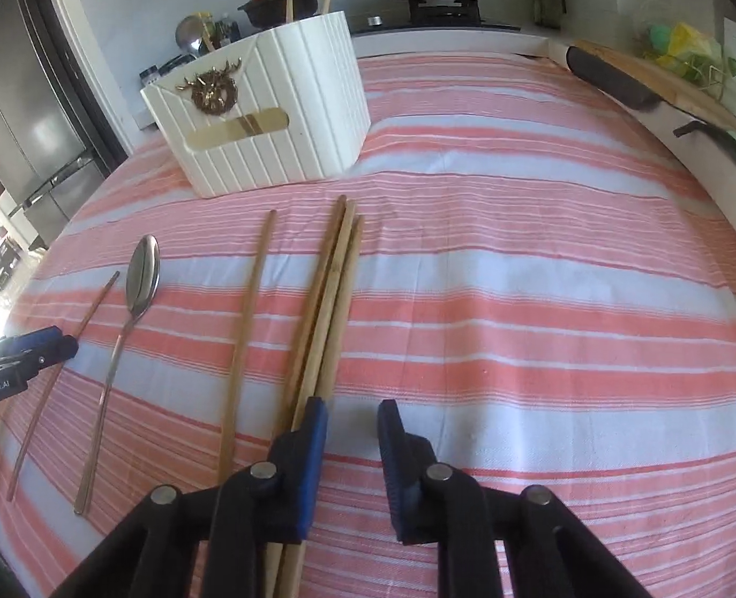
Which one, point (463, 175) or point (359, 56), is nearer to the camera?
point (463, 175)

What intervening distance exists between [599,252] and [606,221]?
0.034 m

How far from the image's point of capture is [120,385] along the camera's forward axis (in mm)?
152

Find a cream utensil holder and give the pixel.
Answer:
(264, 116)

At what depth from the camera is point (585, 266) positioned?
14.9 centimetres

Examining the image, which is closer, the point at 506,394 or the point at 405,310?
the point at 506,394

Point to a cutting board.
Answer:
(645, 74)

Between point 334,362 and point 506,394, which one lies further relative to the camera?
point 334,362

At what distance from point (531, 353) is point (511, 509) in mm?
78

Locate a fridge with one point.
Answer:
(17, 100)

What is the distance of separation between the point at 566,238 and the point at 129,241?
359 millimetres

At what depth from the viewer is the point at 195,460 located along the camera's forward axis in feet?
0.395

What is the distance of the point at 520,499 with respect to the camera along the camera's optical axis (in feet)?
0.207

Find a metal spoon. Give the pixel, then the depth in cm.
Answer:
(133,303), 18.7 cm

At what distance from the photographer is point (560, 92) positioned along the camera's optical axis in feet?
1.051

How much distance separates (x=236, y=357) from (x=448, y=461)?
4.25 inches

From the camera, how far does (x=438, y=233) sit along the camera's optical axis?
18.1 cm

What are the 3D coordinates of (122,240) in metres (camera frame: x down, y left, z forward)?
(-0.065, 0.248, 0.264)

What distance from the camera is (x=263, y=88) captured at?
0.179 m

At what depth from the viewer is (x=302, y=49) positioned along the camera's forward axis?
0.161 m

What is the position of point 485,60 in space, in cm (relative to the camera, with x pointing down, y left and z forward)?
(-43.0, -21.5, 44.7)
